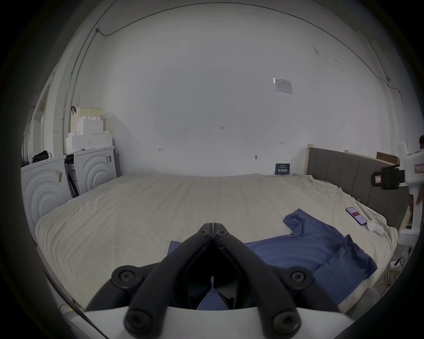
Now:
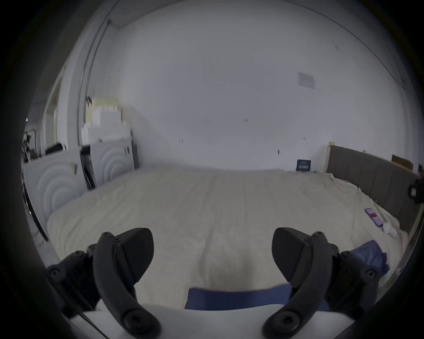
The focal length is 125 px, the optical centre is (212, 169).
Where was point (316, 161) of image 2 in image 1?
[296, 164]
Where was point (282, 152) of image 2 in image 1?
[260, 157]
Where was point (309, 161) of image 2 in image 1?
[288, 165]
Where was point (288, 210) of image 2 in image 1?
[260, 213]
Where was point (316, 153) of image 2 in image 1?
[294, 156]
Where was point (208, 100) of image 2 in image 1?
[186, 109]
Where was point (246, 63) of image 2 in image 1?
[223, 71]
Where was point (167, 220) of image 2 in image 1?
[141, 224]
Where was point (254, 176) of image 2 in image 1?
[230, 181]
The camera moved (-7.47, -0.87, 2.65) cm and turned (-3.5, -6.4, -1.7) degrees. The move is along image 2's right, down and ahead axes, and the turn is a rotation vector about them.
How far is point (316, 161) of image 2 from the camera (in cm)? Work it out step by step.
Match in image 1: (296, 164)
Lens distortion: too large to triangulate
Estimated depth ≈ 103.2 cm
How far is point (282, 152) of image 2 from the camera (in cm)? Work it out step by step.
Match in image 1: (260, 157)
Lens distortion: too large to triangulate
Estimated depth ≈ 109.2 cm
